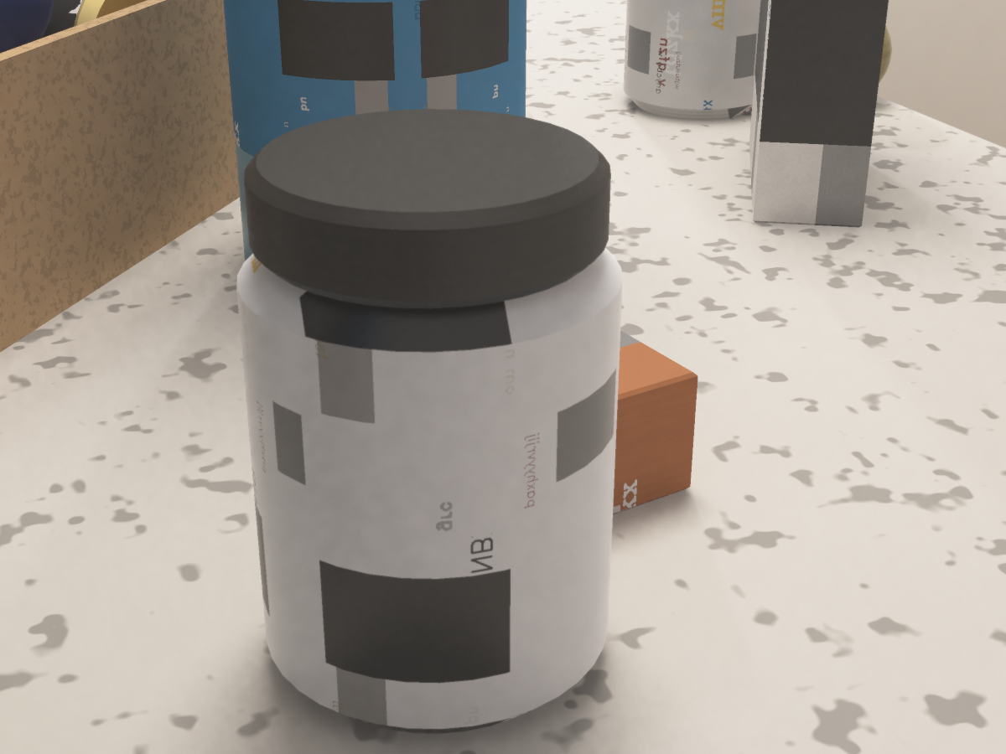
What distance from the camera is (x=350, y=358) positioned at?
0.213 metres

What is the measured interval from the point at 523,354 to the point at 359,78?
0.635ft

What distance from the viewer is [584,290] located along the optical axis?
0.735 ft

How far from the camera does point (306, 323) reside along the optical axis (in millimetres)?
216

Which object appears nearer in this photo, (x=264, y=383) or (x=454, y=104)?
(x=264, y=383)

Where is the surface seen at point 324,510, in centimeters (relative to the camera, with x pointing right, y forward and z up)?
(-2.8, 22.7, -2.1)

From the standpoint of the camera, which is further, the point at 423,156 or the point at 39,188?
the point at 39,188

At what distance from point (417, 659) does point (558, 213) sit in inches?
3.04

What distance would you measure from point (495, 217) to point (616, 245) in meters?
0.260

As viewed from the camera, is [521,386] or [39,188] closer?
[521,386]

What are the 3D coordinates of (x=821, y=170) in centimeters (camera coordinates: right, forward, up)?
(10.5, 47.1, 6.8)

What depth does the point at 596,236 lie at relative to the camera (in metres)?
0.223

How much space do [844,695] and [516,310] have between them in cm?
10.0

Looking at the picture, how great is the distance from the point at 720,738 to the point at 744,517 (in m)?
0.074

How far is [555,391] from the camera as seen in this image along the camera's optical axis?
8.70 inches

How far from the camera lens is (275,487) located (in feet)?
0.769

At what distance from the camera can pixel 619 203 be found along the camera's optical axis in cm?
49.9

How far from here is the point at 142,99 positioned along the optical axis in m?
0.437

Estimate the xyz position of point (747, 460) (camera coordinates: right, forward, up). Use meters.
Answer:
(0.057, 0.336, -0.020)

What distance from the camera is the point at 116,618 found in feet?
0.915

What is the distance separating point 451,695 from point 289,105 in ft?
0.687
